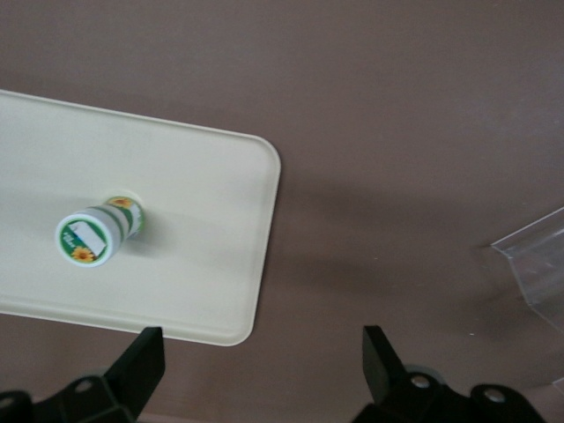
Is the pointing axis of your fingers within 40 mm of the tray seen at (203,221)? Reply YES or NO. NO
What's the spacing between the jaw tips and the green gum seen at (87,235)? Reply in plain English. The green gum seen at (87,235) lies roughly 239 mm from the fingertips.
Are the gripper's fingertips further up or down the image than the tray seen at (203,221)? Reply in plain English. In the image, the gripper's fingertips appear further down.
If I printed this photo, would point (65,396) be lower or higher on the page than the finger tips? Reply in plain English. Point (65,396) is lower in the photo.
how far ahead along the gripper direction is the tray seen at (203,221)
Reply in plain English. Counting only the direction the gripper points, the tray seen at (203,221) is ahead of the jaw tips by 249 mm.
